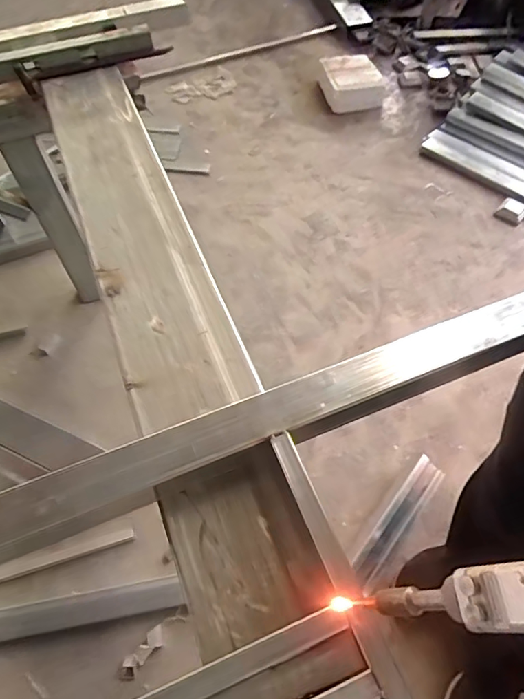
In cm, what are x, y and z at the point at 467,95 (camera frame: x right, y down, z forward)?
(81.2, -100.0, 195.2)

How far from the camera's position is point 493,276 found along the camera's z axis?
1560 mm

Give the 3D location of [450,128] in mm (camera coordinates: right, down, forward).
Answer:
(738, -865, 1942)

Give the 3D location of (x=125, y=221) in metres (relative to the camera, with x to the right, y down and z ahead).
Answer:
(-0.207, -0.193, 0.750)

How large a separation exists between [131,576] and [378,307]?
1.005m

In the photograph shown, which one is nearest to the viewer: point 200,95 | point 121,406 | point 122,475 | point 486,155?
point 122,475

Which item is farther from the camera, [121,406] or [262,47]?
[262,47]

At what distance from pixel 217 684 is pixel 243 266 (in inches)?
52.53

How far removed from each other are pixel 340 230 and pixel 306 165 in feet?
1.297

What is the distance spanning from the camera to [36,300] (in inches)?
62.65

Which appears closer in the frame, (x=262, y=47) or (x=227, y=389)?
(x=227, y=389)

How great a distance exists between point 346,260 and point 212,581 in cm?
129.2

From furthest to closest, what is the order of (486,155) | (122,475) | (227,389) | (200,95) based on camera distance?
(200,95)
(486,155)
(227,389)
(122,475)

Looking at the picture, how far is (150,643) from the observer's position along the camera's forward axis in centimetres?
103.8

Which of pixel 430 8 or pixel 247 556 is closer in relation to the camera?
pixel 247 556

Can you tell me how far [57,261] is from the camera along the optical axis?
5.312 ft

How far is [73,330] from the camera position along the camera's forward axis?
1500 millimetres

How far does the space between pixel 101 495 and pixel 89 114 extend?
0.709m

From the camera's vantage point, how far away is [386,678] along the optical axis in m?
0.960

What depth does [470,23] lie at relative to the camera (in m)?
2.343

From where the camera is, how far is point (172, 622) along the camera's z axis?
3.450 feet

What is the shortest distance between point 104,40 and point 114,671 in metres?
1.276

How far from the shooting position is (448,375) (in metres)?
0.543
